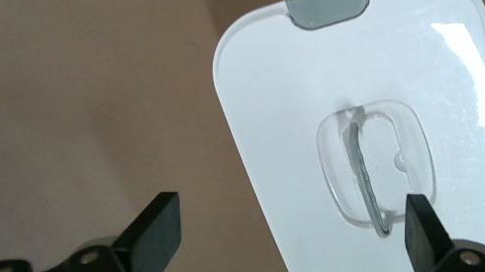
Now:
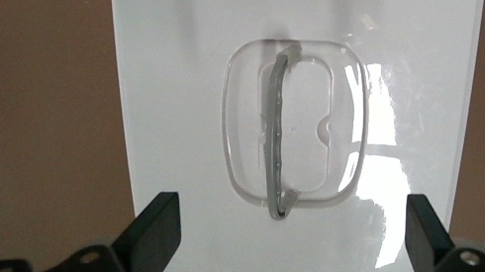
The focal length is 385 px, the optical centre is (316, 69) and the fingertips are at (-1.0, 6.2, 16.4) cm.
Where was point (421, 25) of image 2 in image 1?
[447, 68]
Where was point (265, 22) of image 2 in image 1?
[333, 100]
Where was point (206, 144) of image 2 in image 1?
[317, 194]
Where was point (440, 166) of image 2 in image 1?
out of view
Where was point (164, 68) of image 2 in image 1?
[273, 150]
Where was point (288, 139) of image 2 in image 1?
[374, 176]
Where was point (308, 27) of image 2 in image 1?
[364, 94]
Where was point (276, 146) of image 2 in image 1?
[367, 186]
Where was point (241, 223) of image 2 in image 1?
[358, 244]
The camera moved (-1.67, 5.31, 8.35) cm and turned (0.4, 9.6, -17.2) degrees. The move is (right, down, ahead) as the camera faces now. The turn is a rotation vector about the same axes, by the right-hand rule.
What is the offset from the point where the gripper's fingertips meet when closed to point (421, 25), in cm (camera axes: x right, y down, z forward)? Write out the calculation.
Same point in image 1: (447, 68)
Lens distortion: small
Without the rotation = (447, 68) rotated by (-0.4, -9.6, 17.2) degrees = (374, 98)
Shift in y = 98 - 25 = 73 px
Pixels from centre = 98 - 69 = 29 px
Depth = (focal length × move down - pixels from centre × move ahead) / shift = (385 × 5.31 - 29 × 8.35) / 73 = (2044.35 - 242.15) / 73 = 1802.2 / 73 = 24.7 cm
Right of the camera = (x - centre x) × depth / focal length = (421 - 316) × 24.7 / 385 = 6.7 cm
Down from the camera = (y - centre y) × depth / focal length = (25 - 69) × 24.7 / 385 = -2.8 cm
Offset = (right, down, depth) - fingertips = (6.7, -2.8, 24.7) - (-1.0, 6.2, 16.4) = (7.7, -9.0, 8.3) cm
Between the fingers? no
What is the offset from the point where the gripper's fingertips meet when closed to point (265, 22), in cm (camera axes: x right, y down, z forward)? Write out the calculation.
Same point in image 1: (333, 100)
Lens distortion: small
Without the rotation = (333, 100) rotated by (-0.4, -9.6, 17.2) degrees = (259, 97)
Shift in y = 97 - 22 = 75 px
Pixels from centre = 97 - 69 = 28 px
Depth = (focal length × move down - pixels from centre × move ahead) / shift = (385 × 5.31 - 28 × 8.35) / 75 = (2044.35 - 233.8) / 75 = 1810.55 / 75 = 24.1 cm
Right of the camera = (x - centre x) × depth / focal length = (265 - 316) × 24.1 / 385 = -3.2 cm
Down from the camera = (y - centre y) × depth / focal length = (22 - 69) × 24.1 / 385 = -2.9 cm
Offset = (right, down, depth) - fingertips = (-3.2, -2.9, 24.1) - (-1.0, 6.2, 16.4) = (-2.2, -9.1, 7.7) cm
Between the fingers? no
